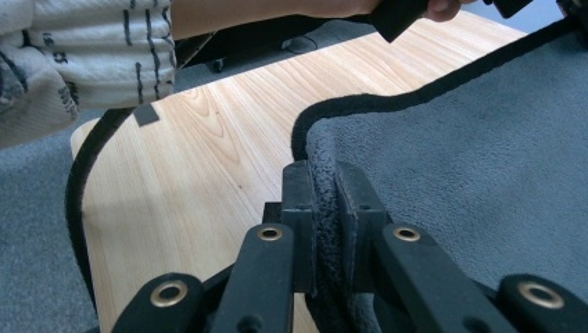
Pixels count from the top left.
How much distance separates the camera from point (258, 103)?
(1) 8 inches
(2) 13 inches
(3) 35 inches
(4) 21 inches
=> (2) 13 inches
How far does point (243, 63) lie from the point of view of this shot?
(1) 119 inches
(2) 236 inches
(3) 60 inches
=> (3) 60 inches
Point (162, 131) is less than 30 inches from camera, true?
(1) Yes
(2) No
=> (1) Yes
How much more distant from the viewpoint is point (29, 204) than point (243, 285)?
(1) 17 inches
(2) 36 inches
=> (2) 36 inches
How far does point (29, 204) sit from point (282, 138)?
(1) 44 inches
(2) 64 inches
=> (1) 44 inches
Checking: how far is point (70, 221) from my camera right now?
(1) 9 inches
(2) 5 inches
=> (1) 9 inches
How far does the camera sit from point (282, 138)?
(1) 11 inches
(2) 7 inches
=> (1) 11 inches
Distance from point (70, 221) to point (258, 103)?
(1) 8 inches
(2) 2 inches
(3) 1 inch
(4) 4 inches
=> (1) 8 inches
